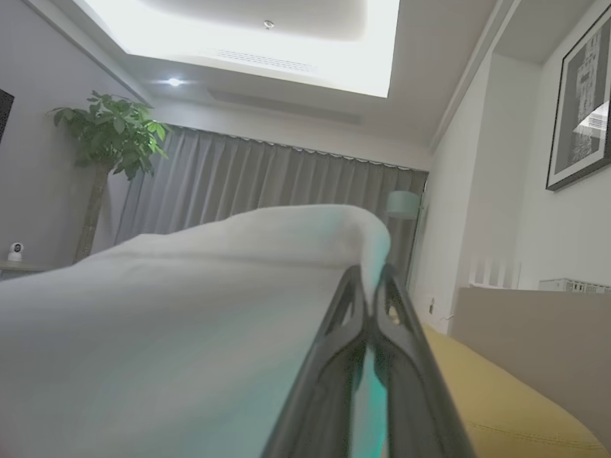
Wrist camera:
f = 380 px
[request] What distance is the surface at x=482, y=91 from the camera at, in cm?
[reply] Approximately 207 cm.
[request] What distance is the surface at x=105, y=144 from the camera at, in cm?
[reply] Approximately 345 cm.
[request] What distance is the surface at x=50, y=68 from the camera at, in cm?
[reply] Approximately 319 cm.
